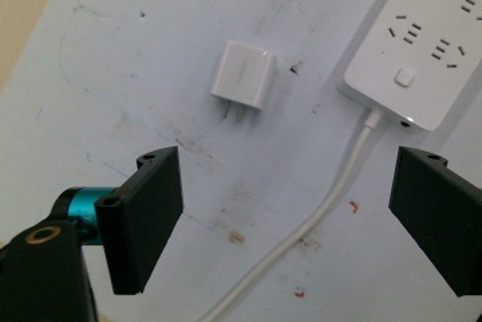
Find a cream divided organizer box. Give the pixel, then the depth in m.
I can't tell, because I don't see any cream divided organizer box.
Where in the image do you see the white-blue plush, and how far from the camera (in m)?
I can't find the white-blue plush in this picture.
